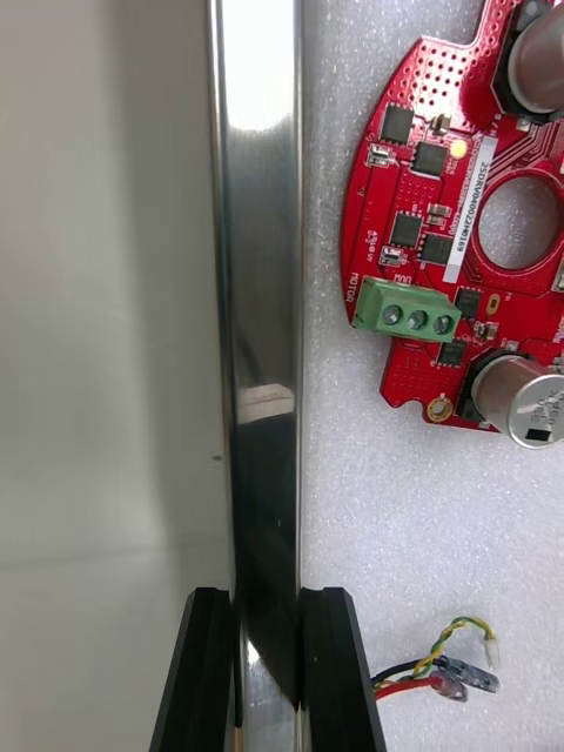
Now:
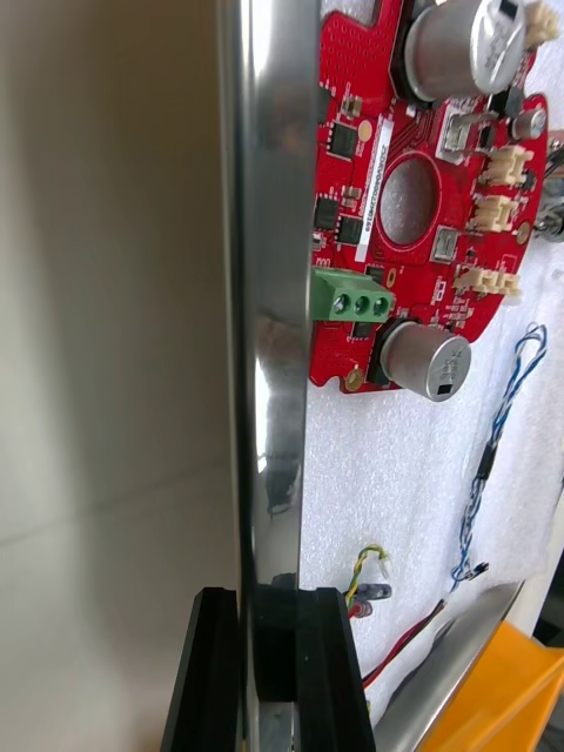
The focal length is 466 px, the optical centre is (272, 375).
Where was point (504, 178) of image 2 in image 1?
out of view
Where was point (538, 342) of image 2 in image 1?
out of view
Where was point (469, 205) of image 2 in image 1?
out of view
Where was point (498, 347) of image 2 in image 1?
out of view
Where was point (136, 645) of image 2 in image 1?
out of view
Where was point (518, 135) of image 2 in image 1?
out of view
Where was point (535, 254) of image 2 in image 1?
out of view
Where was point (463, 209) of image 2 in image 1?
out of view
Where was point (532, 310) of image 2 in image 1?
out of view
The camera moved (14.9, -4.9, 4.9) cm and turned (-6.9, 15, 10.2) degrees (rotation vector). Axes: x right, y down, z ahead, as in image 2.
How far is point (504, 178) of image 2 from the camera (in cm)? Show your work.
In image 1: out of view, so can't triangulate
Depth by eye ≈ 16.4 cm
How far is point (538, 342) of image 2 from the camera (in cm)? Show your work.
In image 1: out of view, so can't triangulate
Depth by eye ≈ 25.8 cm
